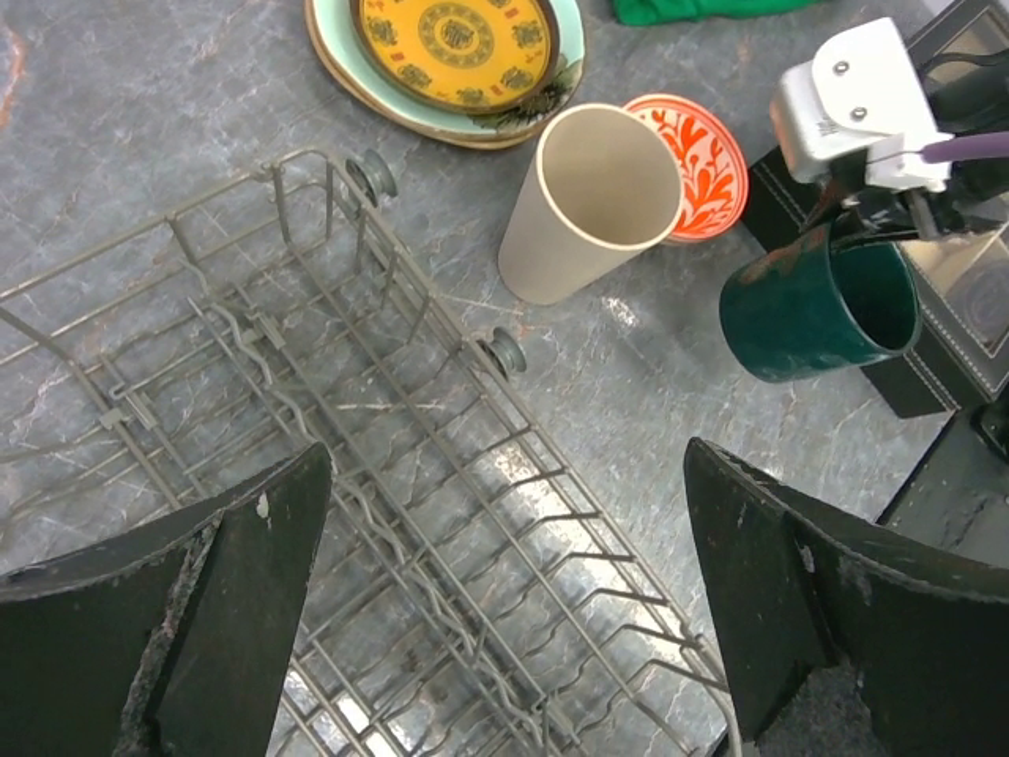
(1) A gripper sweeps horizontally across the image from the right edge to the left edge. Which does it pass first, the beige cup or the dark green mug?
Solution: The dark green mug.
(2) Name the side of the beige cup where the dark green mug isn't, left or right.
Solution: Left.
